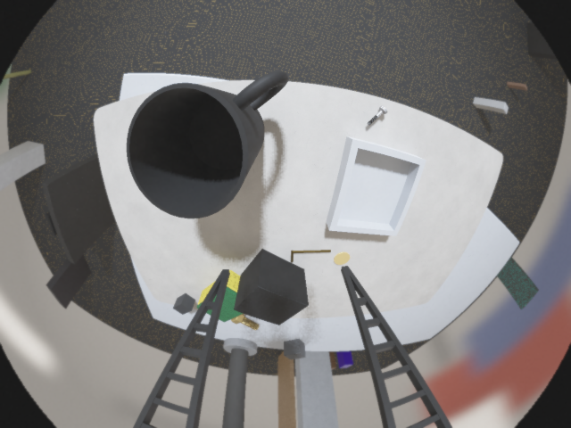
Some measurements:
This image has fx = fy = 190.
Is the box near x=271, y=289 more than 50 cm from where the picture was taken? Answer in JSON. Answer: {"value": false}
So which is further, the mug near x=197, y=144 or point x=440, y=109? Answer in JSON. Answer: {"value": "point x=440, y=109"}
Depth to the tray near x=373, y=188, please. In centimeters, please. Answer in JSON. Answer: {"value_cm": 21.0}
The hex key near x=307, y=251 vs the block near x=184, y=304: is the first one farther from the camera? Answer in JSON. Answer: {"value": false}
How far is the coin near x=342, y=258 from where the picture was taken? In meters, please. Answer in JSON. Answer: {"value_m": 0.265}
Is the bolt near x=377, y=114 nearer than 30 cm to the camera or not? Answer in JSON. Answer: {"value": true}
